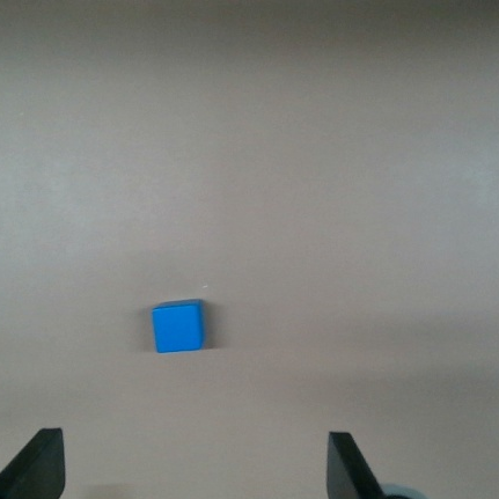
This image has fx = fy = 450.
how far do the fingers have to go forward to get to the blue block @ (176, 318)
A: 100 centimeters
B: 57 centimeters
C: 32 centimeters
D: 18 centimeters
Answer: C
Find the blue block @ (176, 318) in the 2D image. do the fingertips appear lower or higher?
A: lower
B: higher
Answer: A
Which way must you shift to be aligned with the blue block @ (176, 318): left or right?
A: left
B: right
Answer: A
